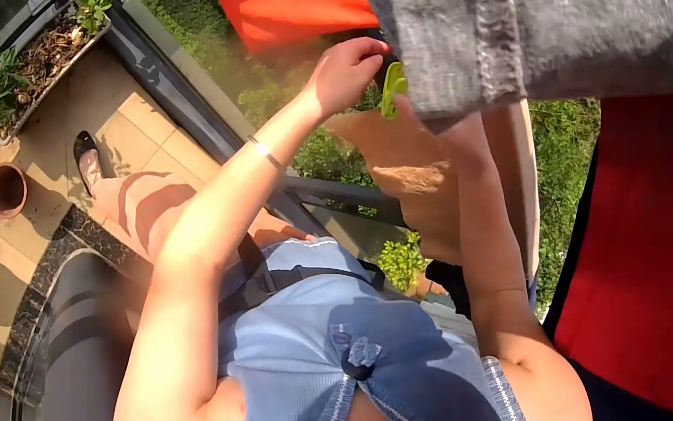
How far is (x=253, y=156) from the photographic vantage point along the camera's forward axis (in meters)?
0.284

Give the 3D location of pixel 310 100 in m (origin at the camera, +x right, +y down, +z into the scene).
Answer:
(-0.025, -0.106, 0.287)

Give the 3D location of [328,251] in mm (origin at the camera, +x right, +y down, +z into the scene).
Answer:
(-11, 59, 445)

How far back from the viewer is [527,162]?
0.379m

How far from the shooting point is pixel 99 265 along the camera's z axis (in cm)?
78.5

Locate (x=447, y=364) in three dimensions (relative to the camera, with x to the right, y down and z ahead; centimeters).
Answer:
(8.5, 11.7, 20.5)

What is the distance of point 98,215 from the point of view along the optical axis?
2.629ft

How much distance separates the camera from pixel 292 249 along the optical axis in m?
0.419

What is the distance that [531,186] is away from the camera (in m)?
0.409

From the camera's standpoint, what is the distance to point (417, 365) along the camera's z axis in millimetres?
206

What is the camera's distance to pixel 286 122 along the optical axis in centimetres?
28.8

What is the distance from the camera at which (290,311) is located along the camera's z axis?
27.4 cm
